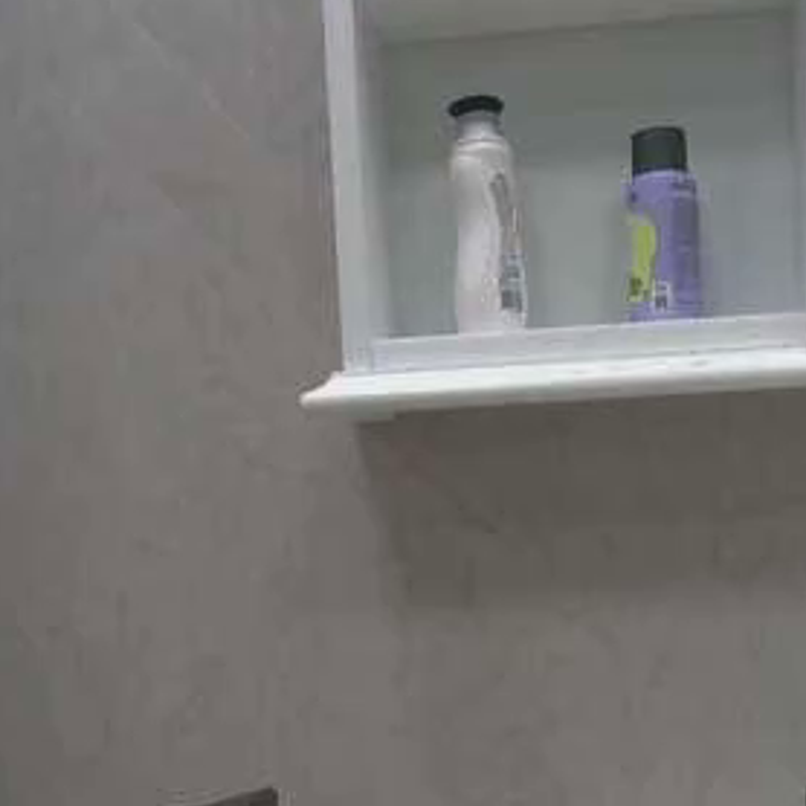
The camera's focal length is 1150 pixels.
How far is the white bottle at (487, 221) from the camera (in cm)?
56.3
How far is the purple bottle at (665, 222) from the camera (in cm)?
54.3
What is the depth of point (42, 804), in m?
0.66
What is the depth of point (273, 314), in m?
0.62
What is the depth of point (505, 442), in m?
0.61
